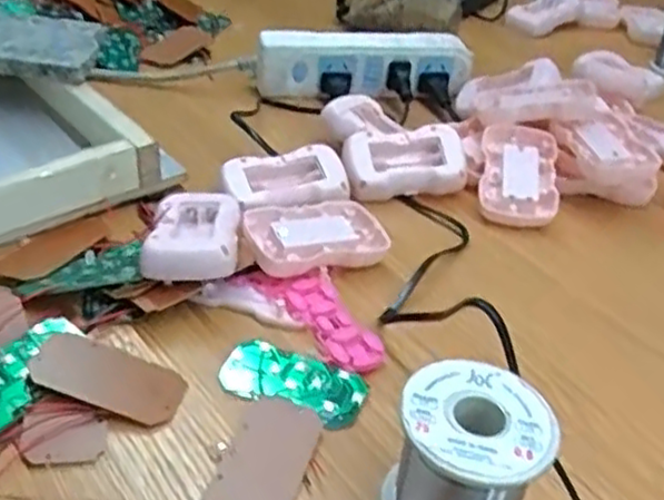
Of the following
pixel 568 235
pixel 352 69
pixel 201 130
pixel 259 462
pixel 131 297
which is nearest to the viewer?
pixel 259 462

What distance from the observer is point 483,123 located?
596 mm

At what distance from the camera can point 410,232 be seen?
0.52 metres

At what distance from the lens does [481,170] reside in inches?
22.35

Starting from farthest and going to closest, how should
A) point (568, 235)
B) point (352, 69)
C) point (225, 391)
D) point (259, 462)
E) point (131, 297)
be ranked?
1. point (352, 69)
2. point (568, 235)
3. point (131, 297)
4. point (225, 391)
5. point (259, 462)

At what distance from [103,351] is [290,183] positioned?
0.615 feet

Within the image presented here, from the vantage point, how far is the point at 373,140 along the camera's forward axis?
56.3 centimetres

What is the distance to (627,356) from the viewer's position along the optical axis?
430 millimetres

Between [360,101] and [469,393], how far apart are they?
35.1 centimetres

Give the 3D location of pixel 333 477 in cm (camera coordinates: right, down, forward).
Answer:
(0.0, 10.4, 35.3)

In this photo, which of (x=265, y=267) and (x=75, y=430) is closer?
(x=75, y=430)

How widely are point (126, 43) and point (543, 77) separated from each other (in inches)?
15.20

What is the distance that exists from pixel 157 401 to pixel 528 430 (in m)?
0.18

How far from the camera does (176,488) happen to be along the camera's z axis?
33.9cm

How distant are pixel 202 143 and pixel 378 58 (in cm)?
19.7

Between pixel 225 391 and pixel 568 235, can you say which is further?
pixel 568 235

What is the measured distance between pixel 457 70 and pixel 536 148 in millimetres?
161

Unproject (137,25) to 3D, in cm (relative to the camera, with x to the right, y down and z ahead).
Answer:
(-19.4, -22.3, 75.5)

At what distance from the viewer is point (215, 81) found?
2.291 ft

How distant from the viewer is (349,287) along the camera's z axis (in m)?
0.47

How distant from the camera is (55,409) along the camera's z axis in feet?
1.20

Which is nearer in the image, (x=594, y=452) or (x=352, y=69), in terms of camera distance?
(x=594, y=452)

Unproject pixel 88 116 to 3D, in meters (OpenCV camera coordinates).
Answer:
(-0.186, -0.102, 0.582)
